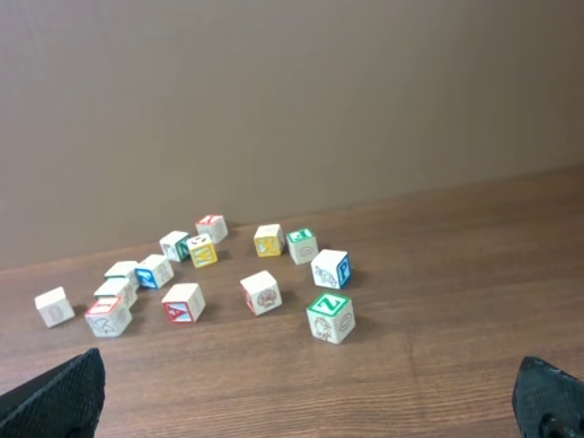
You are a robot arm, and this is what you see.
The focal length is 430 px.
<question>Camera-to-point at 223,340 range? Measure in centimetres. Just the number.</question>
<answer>41.2</answer>
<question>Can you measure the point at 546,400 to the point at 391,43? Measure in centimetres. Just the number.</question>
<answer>53.1</answer>
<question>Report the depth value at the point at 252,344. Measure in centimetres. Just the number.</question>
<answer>39.6</answer>
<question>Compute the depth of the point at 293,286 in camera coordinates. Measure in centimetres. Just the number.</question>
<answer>46.9</answer>
